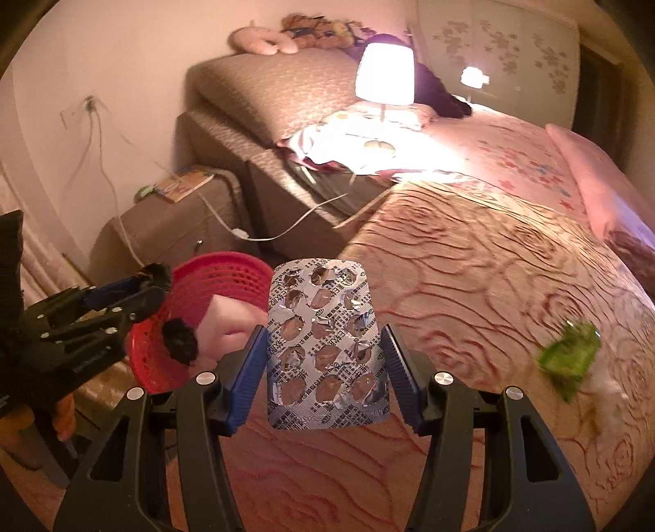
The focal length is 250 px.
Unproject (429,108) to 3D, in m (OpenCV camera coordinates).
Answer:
(0.537, -0.830, 1.025)

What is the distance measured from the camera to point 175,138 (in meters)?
0.83

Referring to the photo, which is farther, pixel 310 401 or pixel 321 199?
pixel 321 199

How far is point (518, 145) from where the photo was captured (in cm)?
82.3

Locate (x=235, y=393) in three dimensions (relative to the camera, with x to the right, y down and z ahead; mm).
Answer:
(-29, 40, 71)

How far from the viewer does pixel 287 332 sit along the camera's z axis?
11.7 centimetres

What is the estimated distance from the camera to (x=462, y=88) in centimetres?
221.4

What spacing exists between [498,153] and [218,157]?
1.07 m

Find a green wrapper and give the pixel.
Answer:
[569,356]

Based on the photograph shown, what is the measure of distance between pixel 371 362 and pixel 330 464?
6.5 centimetres

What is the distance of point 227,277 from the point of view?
327 millimetres

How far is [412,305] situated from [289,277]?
9.0 cm

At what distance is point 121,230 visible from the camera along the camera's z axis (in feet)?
2.10

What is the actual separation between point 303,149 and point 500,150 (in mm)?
784

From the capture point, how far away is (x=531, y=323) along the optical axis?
0.15 m

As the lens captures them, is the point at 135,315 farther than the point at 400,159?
No

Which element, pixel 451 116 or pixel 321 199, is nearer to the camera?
pixel 321 199

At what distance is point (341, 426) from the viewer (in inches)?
3.76
